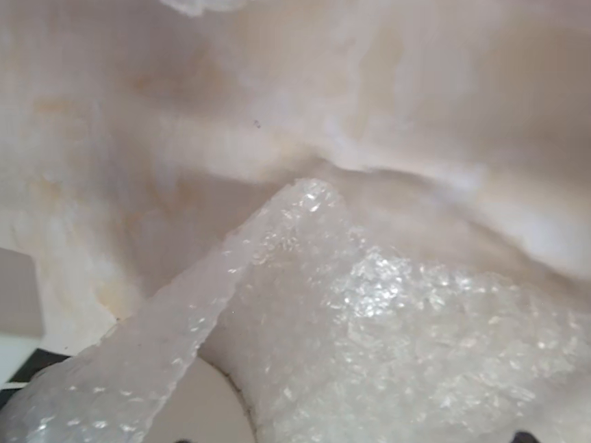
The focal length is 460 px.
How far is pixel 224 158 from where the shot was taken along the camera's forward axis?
20.7 cm

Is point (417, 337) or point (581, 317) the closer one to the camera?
point (581, 317)

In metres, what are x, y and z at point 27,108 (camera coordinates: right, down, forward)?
(-0.176, -0.071, 0.332)

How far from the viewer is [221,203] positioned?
0.700ft

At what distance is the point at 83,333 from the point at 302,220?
216 millimetres

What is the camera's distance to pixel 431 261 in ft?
0.488

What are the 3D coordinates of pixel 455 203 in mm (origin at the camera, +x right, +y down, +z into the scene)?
(51, -5, 139)

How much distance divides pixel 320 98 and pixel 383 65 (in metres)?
0.028

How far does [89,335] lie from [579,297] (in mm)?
300

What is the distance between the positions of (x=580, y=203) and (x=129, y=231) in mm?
228

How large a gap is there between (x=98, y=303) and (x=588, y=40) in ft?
0.969

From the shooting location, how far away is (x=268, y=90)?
0.598 feet

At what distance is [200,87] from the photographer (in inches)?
8.24

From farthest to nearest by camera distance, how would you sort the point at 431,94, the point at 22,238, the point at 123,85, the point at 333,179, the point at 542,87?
the point at 22,238 > the point at 123,85 > the point at 333,179 > the point at 431,94 > the point at 542,87

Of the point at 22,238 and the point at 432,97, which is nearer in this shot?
the point at 432,97

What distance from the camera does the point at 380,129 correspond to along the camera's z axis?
15.2cm

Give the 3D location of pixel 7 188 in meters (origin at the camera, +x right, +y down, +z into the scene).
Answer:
(-0.211, -0.024, 0.374)

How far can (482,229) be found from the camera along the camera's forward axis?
0.135m

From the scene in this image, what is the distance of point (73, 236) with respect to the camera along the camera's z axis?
0.317m

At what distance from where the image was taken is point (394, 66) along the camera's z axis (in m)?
0.144

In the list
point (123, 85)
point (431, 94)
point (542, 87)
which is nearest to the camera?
point (542, 87)

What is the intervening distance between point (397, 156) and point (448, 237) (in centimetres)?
3.0

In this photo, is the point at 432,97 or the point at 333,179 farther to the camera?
the point at 333,179
